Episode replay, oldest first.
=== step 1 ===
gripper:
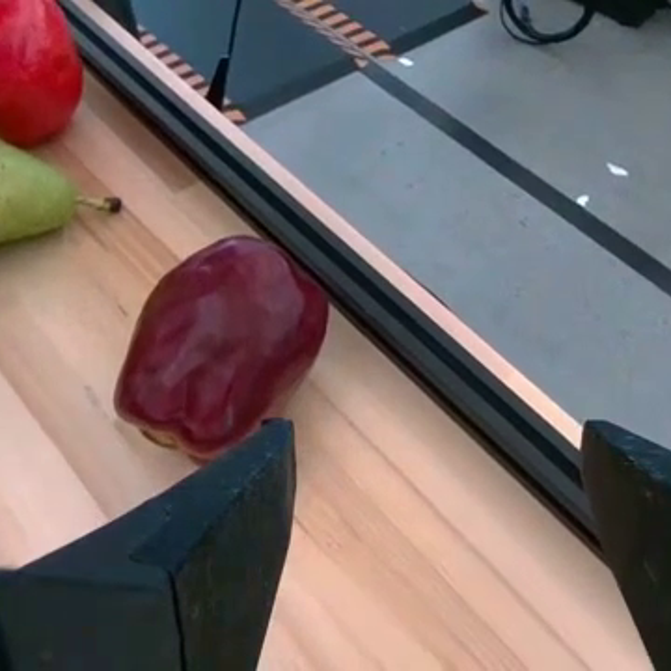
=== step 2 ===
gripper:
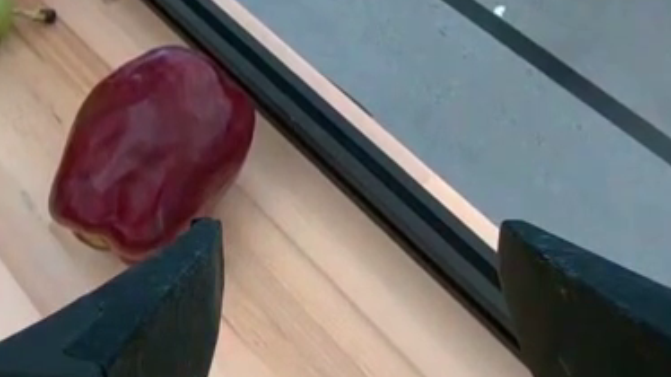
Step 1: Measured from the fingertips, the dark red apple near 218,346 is 4.8 in away.
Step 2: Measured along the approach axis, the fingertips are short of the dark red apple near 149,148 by 3.9 in.
